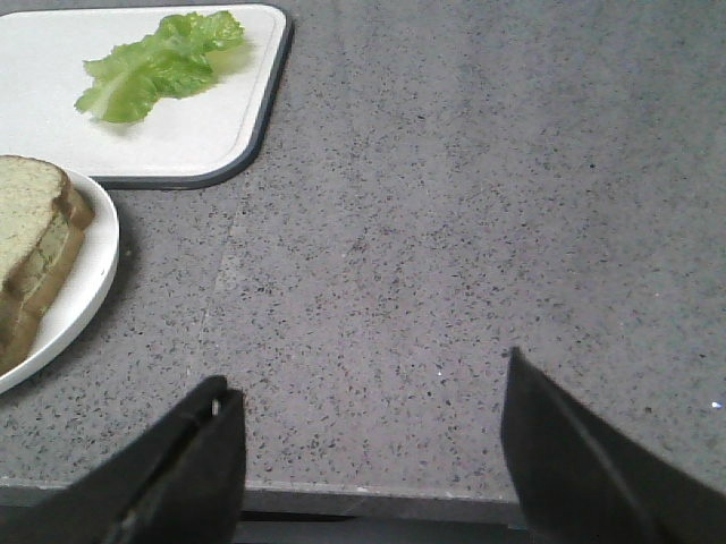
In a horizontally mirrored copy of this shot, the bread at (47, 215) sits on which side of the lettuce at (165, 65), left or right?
right
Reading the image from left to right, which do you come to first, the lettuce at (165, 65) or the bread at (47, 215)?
the bread
